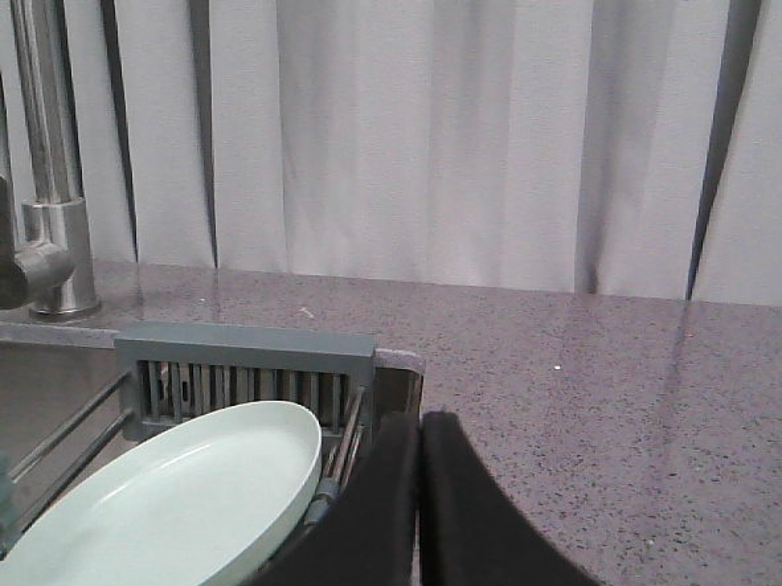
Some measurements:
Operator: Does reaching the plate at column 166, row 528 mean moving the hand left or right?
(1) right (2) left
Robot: 2
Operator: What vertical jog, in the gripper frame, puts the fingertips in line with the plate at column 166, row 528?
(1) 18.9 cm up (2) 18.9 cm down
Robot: 2
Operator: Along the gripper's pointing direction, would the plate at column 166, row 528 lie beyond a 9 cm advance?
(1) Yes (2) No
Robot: 1
